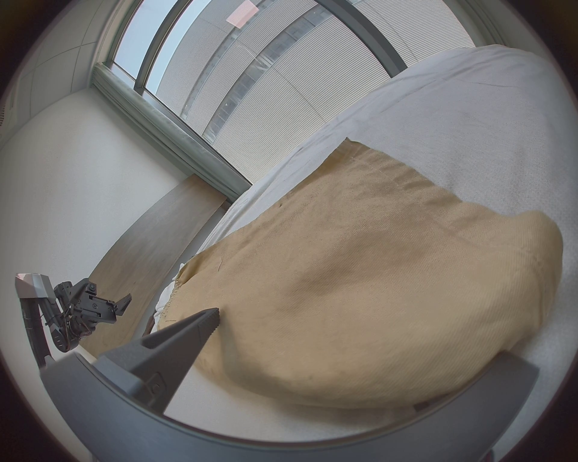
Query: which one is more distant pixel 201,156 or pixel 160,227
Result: pixel 201,156
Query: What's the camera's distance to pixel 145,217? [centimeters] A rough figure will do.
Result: 83
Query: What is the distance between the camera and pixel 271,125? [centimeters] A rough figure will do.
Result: 99
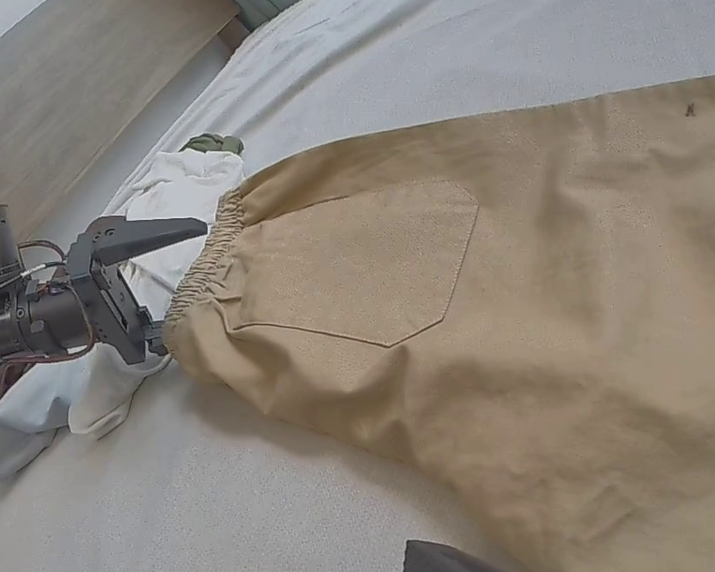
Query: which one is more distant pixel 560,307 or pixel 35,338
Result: pixel 35,338
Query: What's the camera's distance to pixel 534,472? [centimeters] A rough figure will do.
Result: 15
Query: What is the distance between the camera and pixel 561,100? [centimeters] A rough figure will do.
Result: 31
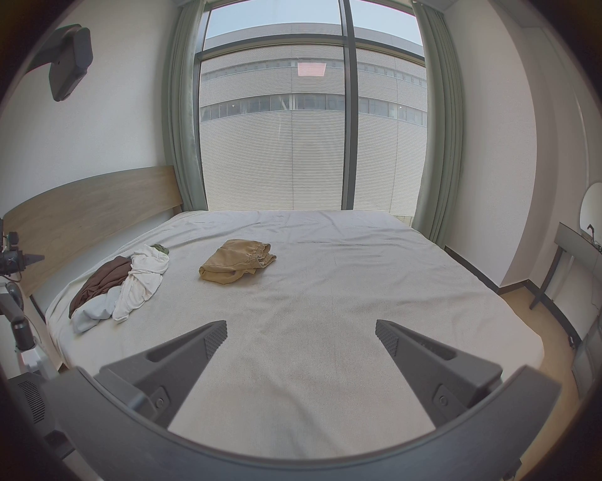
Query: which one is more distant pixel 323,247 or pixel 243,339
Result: pixel 323,247
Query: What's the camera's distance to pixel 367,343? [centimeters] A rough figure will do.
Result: 31
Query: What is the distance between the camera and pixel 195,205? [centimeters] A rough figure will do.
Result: 138
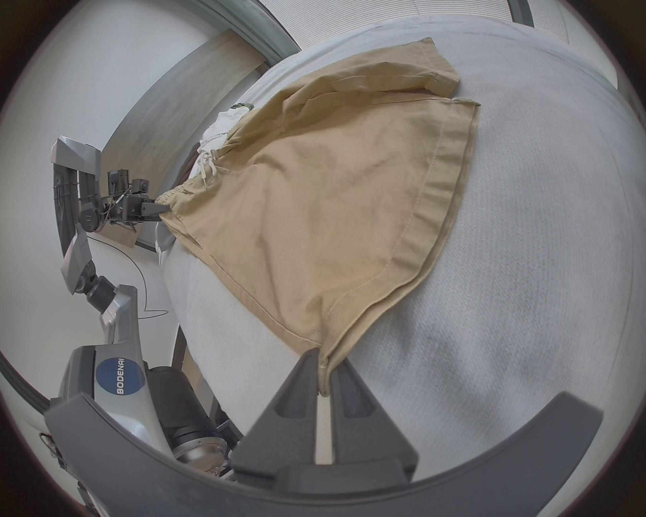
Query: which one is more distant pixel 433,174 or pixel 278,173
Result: pixel 278,173
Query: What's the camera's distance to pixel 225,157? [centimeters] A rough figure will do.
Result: 27
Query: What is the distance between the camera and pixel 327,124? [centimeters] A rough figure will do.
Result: 17
